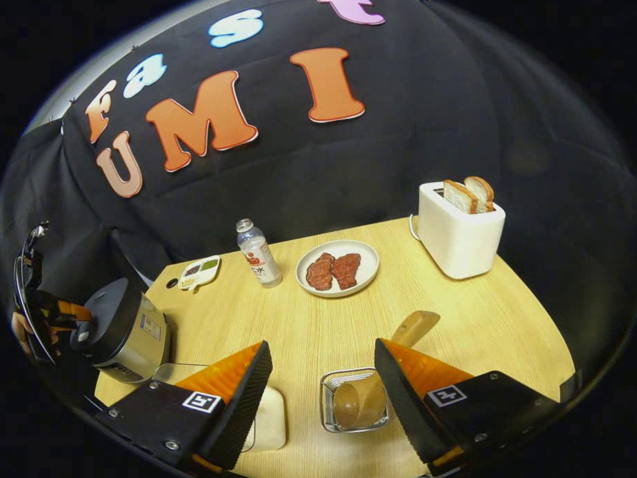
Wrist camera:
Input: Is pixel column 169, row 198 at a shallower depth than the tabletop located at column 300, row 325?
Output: no
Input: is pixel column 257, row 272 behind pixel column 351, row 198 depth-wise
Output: no
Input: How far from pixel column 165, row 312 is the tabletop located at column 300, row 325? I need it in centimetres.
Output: 46 cm
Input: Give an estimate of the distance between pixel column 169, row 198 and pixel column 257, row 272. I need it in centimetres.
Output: 54 cm
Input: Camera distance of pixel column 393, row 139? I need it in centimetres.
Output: 59 cm
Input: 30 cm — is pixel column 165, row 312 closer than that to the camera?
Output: no
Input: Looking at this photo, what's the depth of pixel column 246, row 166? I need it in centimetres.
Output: 65 cm
